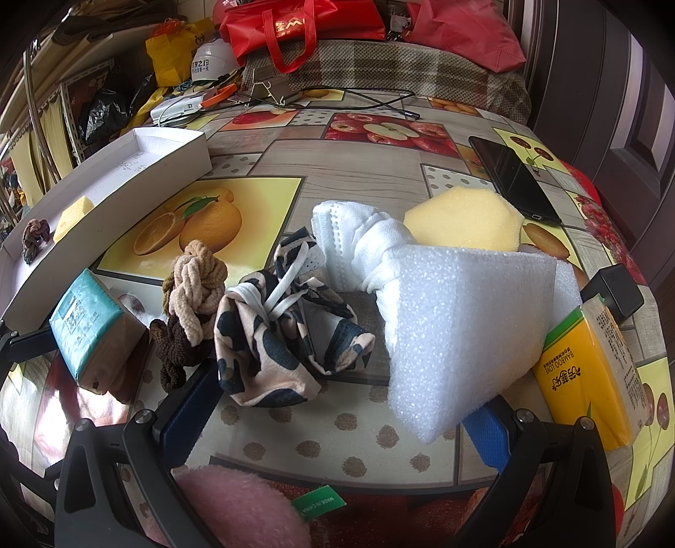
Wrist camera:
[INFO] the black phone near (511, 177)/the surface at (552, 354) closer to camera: surface at (552, 354)
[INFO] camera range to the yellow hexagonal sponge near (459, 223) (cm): 11.6
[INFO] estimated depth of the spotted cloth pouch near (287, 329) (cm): 9.3
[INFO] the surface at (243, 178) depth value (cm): 20.5
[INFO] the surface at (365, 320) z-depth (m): 0.126
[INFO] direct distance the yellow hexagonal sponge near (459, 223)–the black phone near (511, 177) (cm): 18.3
